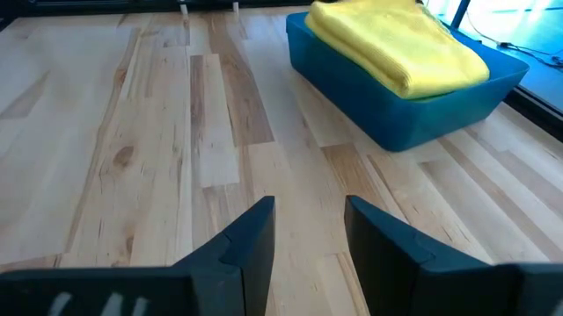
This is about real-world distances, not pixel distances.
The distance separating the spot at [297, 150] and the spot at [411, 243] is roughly twenty-three centimetres.
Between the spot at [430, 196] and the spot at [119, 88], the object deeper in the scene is the spot at [119, 88].
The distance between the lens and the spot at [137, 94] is thirty-six centimetres.
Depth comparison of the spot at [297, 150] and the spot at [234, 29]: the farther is the spot at [234, 29].
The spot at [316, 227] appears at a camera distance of twenty-three centimetres.
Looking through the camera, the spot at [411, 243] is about seven centimetres away.
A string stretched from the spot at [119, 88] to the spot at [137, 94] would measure three centimetres.
